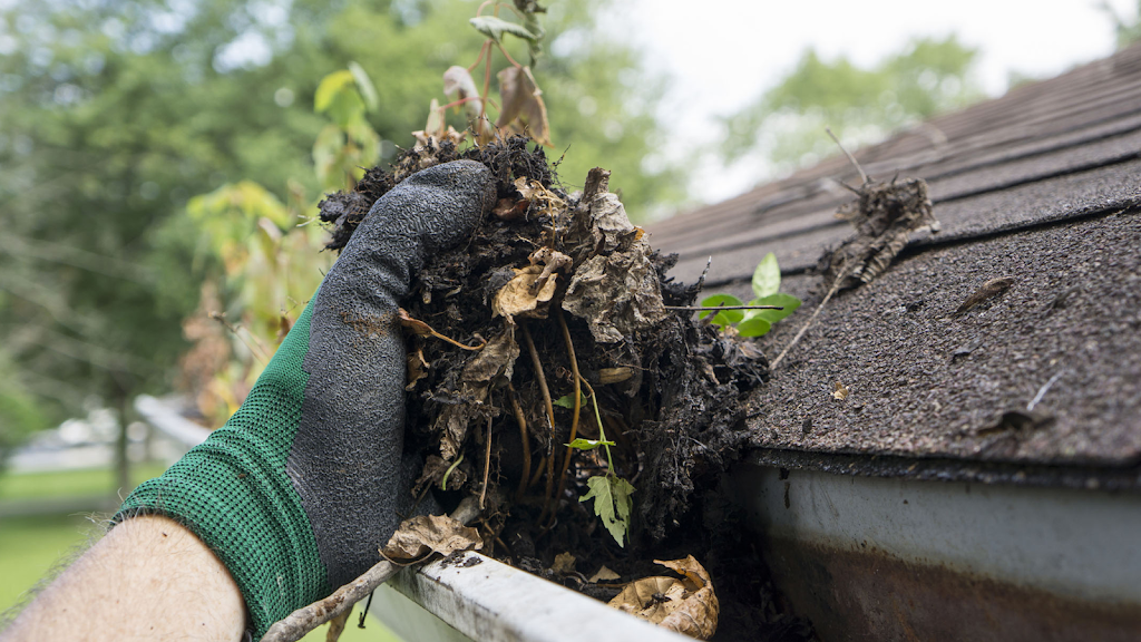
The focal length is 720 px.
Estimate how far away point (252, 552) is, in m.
0.261
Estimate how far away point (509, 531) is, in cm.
30.3
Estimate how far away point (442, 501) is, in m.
0.309
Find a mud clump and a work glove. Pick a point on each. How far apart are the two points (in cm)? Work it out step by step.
Mud clump: pixel (557, 350), depth ≈ 30.5 cm
Work glove: pixel (323, 415), depth ≈ 27.9 cm
Offset across the image ≈ 9.3 cm
Depth offset = 30.5 - 27.9 = 2.6 cm
Distance = √(offset across the image² + depth offset²) = √(9.3² + 2.6²) = 9.7 cm
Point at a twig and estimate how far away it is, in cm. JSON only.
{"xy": [575, 408], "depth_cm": 28.9}
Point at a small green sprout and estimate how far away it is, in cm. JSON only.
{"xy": [762, 299], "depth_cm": 36.1}
